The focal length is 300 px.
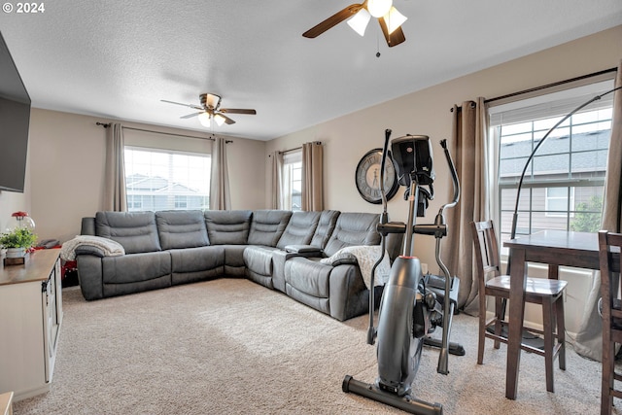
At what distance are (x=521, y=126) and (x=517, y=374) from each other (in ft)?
7.15

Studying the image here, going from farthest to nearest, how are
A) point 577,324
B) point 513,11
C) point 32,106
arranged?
point 32,106 > point 577,324 > point 513,11

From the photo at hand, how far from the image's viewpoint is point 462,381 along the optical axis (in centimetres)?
184

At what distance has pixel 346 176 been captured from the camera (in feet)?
14.3

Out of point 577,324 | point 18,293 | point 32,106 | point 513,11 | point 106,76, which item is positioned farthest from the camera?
point 32,106

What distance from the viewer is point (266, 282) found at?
12.6ft

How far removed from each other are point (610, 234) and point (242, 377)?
2.03 meters

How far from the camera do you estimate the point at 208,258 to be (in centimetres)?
422

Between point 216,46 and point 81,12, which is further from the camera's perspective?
point 216,46

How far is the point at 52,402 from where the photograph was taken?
5.40 feet

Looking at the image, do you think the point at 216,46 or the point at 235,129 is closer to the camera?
the point at 216,46

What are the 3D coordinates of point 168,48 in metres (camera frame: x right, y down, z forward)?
(-1.17, -1.31, 2.46)

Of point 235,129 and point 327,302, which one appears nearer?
point 327,302

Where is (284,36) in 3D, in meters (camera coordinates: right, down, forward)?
(-0.21, -1.32, 2.31)

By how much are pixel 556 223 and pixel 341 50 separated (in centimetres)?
237

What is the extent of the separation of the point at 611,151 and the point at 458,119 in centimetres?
120

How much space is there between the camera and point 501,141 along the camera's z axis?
2.92m

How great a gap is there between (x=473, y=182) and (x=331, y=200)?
2.12 m

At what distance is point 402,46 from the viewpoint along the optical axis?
2.45m

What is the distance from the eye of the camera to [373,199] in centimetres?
390

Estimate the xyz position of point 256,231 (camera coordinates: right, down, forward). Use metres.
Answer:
(-0.91, 0.40, 4.99)

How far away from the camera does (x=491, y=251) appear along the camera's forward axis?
220 cm

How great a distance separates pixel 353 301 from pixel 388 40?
213cm
